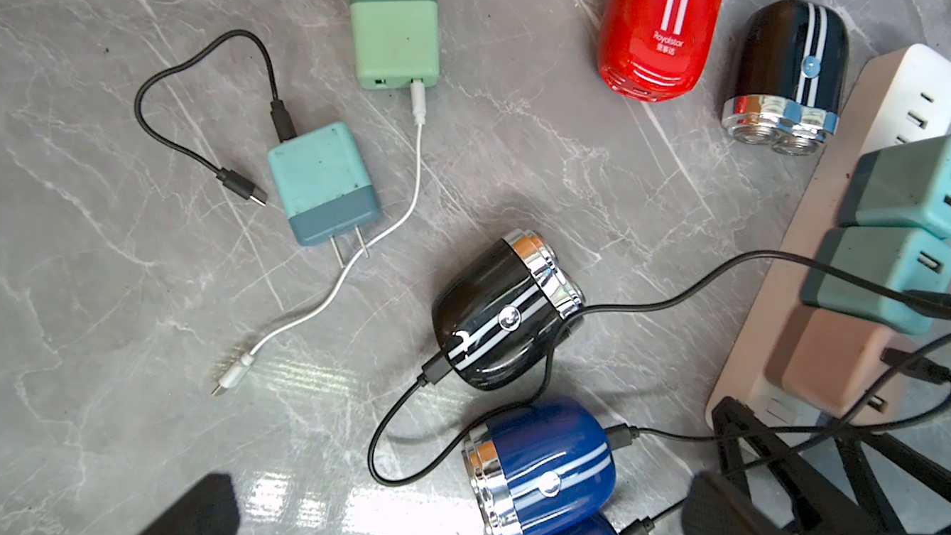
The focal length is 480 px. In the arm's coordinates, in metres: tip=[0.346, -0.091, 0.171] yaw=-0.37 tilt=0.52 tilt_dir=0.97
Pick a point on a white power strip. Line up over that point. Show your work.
White power strip: at (908, 89)
Where the gripper would land: (426, 342)
Error right in the image ≈ 0.245 m
Error up in the image ≈ 0.122 m
Image right, in the arm's axes = (cos(yaw), sin(yaw)) = (cos(-0.37), sin(-0.37)) = (0.932, -0.362)
Image up, in the arm's axes = (-sin(yaw), cos(yaw)) = (0.362, 0.932)
Move = error right × image right + error up × image up = 0.245 × (0.932, -0.362) + 0.122 × (0.362, 0.932) = (0.273, 0.025) m
Target = tip + move = (0.346, -0.091) + (0.273, 0.025) = (0.619, -0.066) m
Length of the move = √(0.273² + 0.025²) = 0.274 m
Lined up already (within 0.02 m)? 0.274 ≥ 0.02, so no
